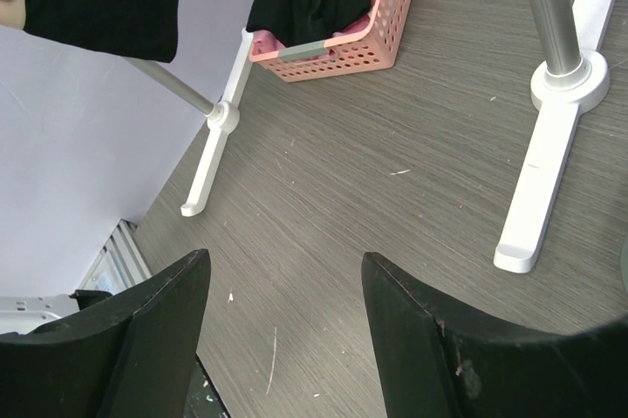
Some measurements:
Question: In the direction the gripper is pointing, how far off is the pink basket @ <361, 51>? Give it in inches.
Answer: 15.0 inches from the fingertips.

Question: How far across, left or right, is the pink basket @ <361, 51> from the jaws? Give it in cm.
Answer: Close to 9.4 centimetres right.

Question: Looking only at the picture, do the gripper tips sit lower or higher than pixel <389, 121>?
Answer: In the picture, the gripper tips appear lower than pixel <389, 121>.

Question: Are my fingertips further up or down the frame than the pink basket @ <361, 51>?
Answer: The fingertips are further down in the frame.

